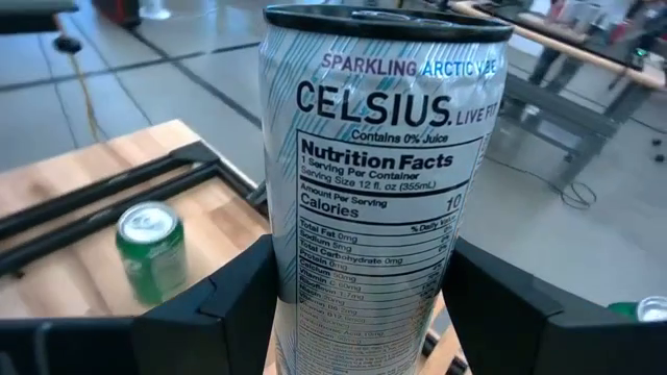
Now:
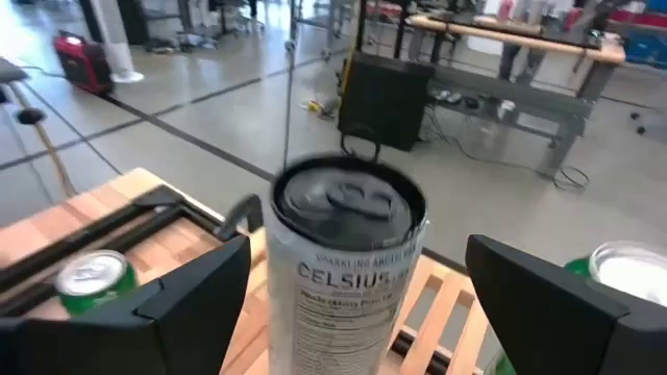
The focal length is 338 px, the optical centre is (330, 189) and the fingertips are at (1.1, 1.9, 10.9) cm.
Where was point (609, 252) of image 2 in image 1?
[656, 304]
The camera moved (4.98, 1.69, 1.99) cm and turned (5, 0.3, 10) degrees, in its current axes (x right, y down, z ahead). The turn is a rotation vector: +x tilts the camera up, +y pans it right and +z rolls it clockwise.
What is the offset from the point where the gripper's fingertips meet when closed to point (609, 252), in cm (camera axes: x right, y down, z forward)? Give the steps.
Match in image 1: (656, 304)
Lens distortion: small
With the camera's turn undone = (656, 304) rotated by (-5, -0.3, -10) degrees = (679, 277)
Disparity in x = 679 - 609 = 70 px
Pixels from centre = 679 - 330 = 349 px
Depth = (focal length * move right - pixels from centre * move ahead) / disparity = (338 * 4.98 - 349 * 1.99) / 70 = (1683.24 - 694.51) / 70 = 988.73 / 70 = 14.1 cm
Right of the camera ~ 11.8 cm
Down from the camera ~ 2.7 cm
From the fingertips = (right, down, depth) - fingertips = (11.8, 2.7, 14.1) - (1.1, 1.9, 10.9) = (10.7, 0.8, 3.2) cm
If I closed now, would that point be between the fingertips? no
